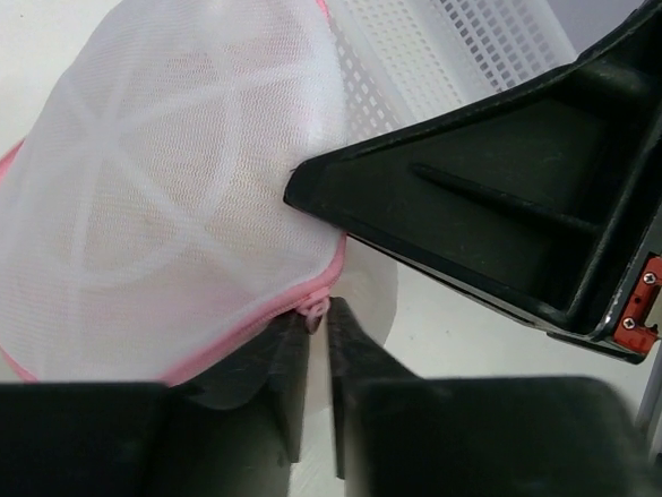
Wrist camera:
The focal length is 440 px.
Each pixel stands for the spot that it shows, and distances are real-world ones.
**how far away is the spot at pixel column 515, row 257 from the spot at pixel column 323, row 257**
0.051 metres

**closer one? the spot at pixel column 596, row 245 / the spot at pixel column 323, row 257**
The spot at pixel column 596, row 245

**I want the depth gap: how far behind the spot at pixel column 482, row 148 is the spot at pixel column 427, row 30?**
0.366 metres

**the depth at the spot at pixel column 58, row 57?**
0.285 metres

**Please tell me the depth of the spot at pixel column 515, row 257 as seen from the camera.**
0.111 metres

